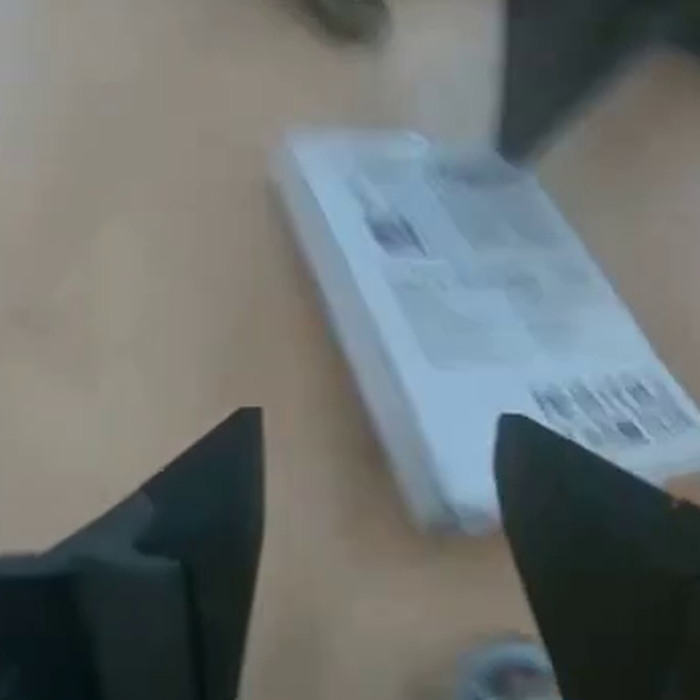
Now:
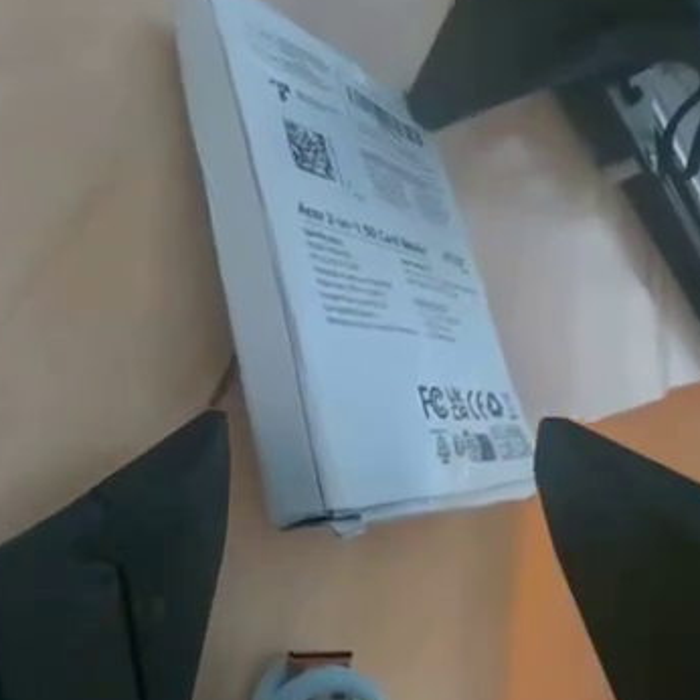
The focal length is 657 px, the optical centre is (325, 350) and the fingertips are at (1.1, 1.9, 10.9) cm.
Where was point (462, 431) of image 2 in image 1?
[596, 423]
